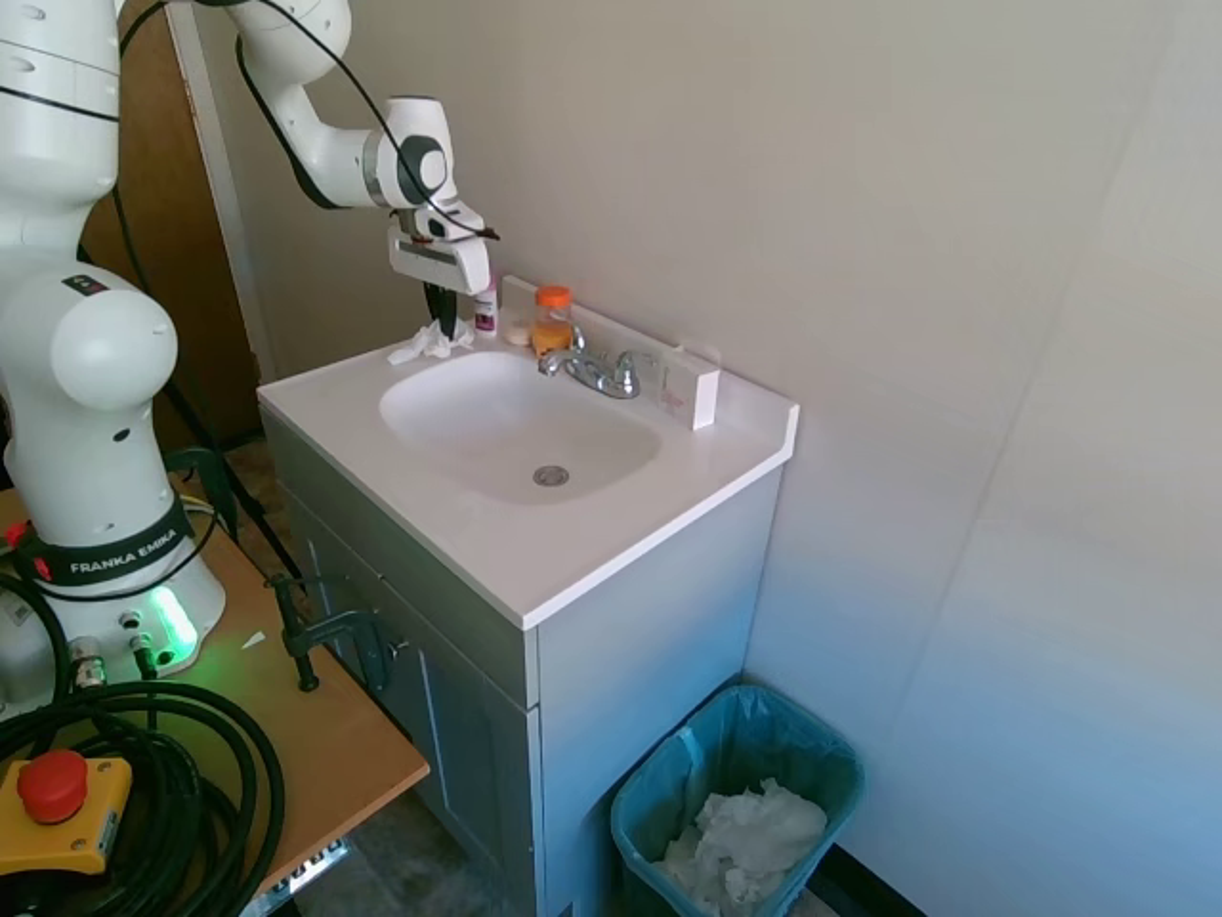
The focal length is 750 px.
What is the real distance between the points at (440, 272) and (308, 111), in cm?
26.7
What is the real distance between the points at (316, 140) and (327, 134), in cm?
2.1
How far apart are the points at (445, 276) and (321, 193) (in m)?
0.197
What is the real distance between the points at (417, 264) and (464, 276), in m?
0.119
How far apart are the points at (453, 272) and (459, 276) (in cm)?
1.3
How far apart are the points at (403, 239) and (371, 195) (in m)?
0.177
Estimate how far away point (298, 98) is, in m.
0.872
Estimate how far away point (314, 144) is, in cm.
92.5
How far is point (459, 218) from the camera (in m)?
1.037
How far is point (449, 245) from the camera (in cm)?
103.6
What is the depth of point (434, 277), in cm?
110.8
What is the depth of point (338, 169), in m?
0.934
